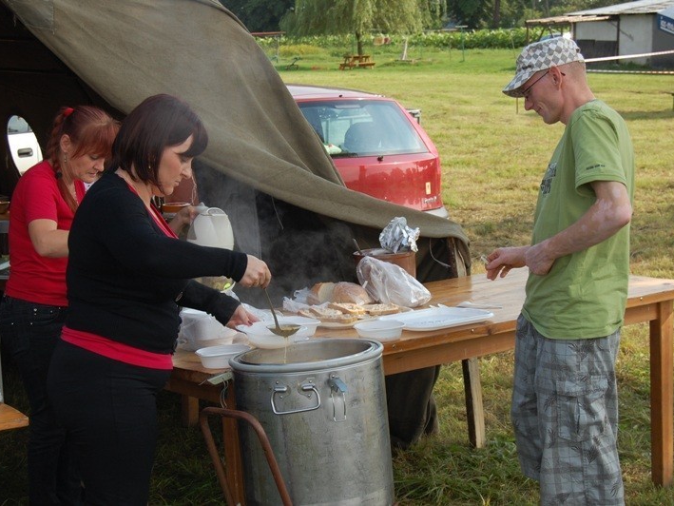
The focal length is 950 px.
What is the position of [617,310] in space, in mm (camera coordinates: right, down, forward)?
(904, 185, 3076)

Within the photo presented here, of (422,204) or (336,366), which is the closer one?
(336,366)

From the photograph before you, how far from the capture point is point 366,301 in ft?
12.2

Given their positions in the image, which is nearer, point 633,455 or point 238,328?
point 238,328

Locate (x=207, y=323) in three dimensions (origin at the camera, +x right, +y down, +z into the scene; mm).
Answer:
(-439, 240, 3219)

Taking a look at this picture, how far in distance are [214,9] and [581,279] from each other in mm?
1888

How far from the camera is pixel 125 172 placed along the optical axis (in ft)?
8.10

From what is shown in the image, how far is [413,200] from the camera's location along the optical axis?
301 inches

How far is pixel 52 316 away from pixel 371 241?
1.43 m

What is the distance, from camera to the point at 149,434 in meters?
2.55

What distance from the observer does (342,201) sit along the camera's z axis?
12.9 feet

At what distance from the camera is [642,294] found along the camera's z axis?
377 cm

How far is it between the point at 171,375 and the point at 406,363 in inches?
31.7

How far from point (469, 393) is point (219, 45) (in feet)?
6.64

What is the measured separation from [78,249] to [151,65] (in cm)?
146

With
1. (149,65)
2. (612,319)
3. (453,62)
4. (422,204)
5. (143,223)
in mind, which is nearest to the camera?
(143,223)

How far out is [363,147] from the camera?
771 centimetres

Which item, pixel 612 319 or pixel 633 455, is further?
pixel 633 455

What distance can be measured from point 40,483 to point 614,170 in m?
2.32

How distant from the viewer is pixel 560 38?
3.02m

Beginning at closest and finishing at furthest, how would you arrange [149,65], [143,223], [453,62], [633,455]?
[143,223]
[149,65]
[633,455]
[453,62]

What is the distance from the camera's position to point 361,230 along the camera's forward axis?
163 inches

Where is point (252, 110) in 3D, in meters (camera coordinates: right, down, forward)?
(-0.35, -0.59, 3.92)
